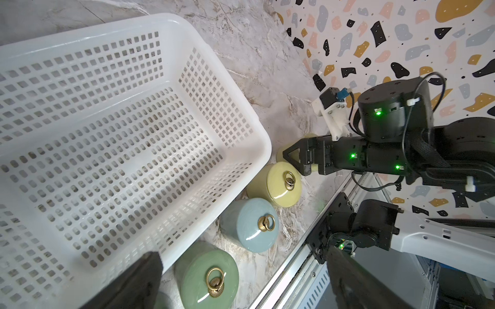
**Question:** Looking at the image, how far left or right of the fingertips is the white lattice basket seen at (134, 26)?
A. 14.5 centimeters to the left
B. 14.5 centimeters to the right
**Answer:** A.

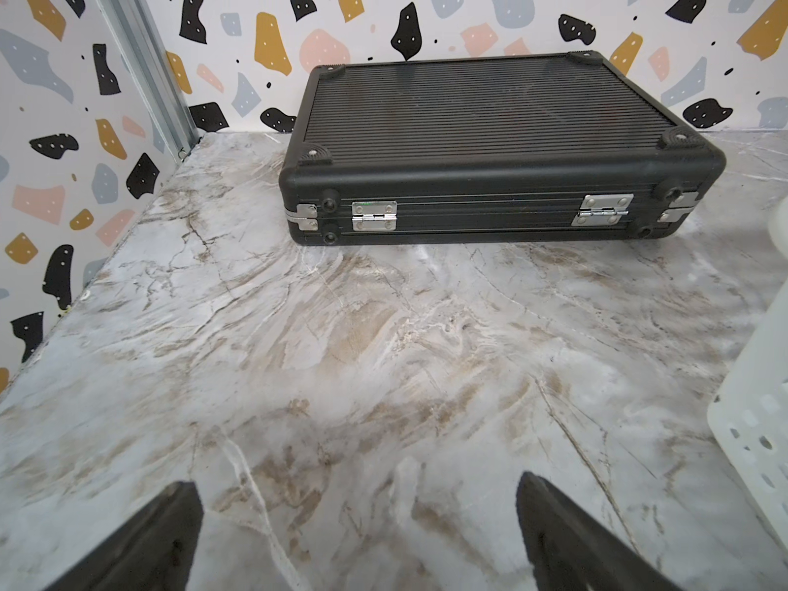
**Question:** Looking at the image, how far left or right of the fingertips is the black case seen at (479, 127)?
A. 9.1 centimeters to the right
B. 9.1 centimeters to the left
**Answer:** A.

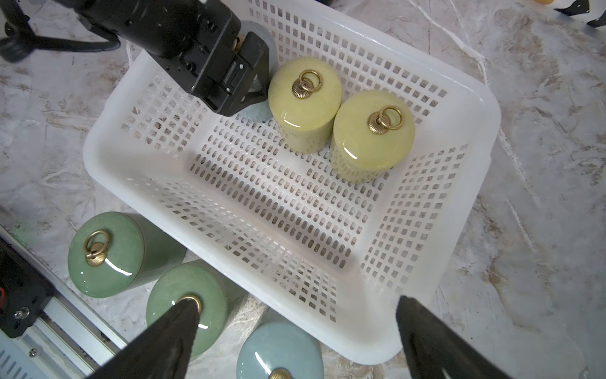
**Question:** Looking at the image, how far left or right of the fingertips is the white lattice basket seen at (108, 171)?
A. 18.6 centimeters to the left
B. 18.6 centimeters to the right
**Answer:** A.

